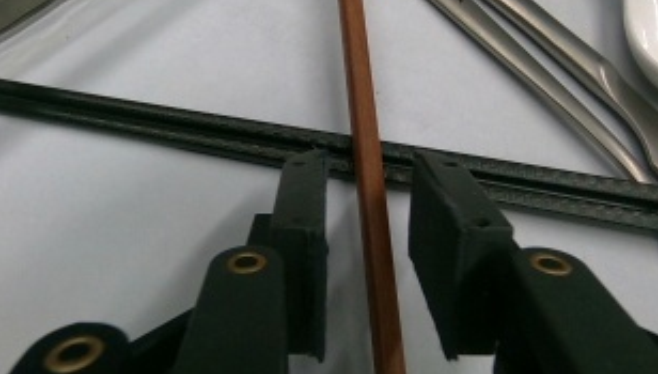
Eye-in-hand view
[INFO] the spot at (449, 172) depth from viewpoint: 9 centimeters.
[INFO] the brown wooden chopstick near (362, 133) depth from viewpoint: 11 centimeters.
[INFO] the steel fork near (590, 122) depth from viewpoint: 14 centimeters.
